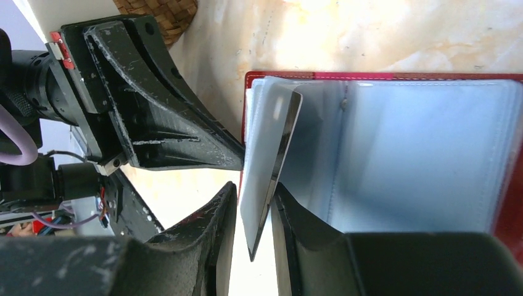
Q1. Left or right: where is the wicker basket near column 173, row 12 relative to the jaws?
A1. left

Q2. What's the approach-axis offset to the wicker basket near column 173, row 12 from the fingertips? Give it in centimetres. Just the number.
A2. 15.6

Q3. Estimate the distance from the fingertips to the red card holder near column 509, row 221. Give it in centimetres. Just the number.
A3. 10.8

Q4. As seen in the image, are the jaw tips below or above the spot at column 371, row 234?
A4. above

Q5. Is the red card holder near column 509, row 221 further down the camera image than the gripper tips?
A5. yes

